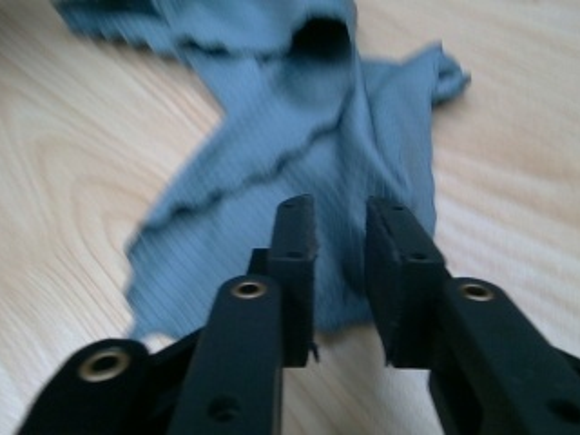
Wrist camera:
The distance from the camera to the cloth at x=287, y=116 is 14 centimeters.
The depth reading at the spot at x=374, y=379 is 10 centimeters.
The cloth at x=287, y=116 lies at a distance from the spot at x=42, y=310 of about 10 centimeters.
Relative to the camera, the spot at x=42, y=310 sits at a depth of 12 centimeters.
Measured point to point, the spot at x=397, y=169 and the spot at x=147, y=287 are 8 centimeters apart.
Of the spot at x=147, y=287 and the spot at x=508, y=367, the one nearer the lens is the spot at x=508, y=367.
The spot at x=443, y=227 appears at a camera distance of 13 centimeters.
